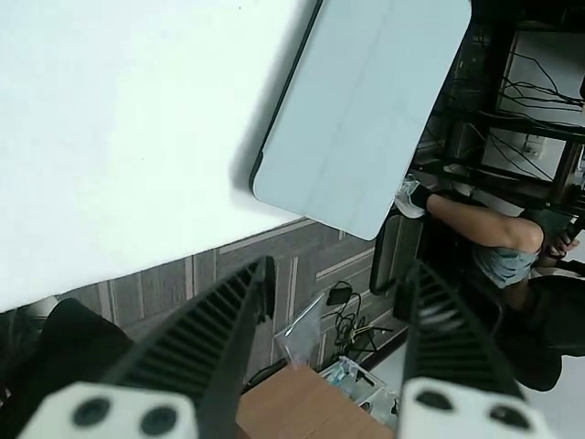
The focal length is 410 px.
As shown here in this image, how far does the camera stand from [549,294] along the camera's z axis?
1.418 m

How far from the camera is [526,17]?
141.5 cm

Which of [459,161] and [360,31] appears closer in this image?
[360,31]

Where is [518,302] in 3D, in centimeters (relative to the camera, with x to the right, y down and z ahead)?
(80.7, 30.8, 145.3)

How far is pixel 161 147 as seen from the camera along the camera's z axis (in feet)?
0.840

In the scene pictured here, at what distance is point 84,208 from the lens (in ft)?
0.764

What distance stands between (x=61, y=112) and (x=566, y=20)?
163.4 cm

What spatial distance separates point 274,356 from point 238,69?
135.8 centimetres

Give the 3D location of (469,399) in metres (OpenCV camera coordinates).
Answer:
(0.035, 0.036, 0.080)

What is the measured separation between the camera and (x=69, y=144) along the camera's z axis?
0.217 meters

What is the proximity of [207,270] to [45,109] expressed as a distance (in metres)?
0.975

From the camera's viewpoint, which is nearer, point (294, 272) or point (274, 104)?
point (274, 104)

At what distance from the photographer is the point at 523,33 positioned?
1.557m

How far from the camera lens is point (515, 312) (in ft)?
4.792

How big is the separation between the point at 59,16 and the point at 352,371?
1.829m

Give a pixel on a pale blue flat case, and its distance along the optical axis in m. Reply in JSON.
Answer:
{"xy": [366, 101], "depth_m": 0.349}

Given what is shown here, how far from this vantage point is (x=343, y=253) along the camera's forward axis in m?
1.628

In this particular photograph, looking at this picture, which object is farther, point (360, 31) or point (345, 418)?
point (345, 418)
